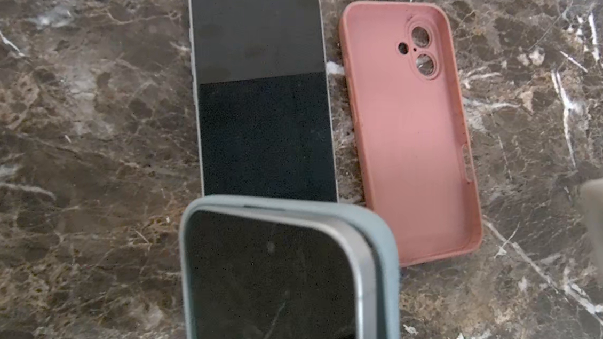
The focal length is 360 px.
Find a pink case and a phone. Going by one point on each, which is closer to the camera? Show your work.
Pink case: pixel (406, 106), depth ≈ 22.4 cm
Phone: pixel (256, 19), depth ≈ 19.3 cm
Depths: 19.3 < 22.4
Closer: phone
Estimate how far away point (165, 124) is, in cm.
18.0
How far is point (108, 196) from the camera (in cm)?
16.8
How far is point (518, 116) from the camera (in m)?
0.259
